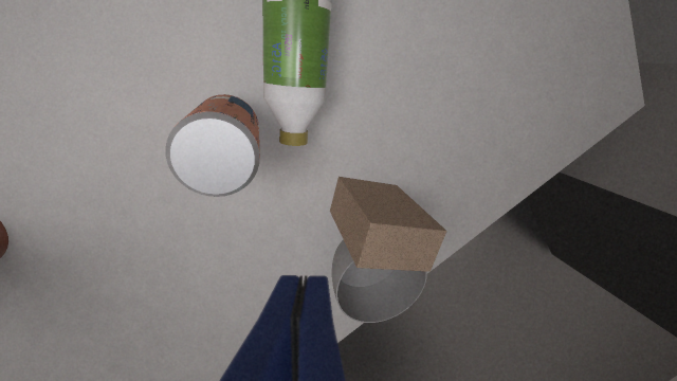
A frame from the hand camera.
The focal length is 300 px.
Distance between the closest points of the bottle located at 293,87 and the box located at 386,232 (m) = 0.069 meters
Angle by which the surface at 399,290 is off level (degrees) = 82°
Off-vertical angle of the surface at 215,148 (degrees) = 90°
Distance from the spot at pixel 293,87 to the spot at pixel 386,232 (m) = 0.159 meters
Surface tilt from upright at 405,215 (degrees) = 0°
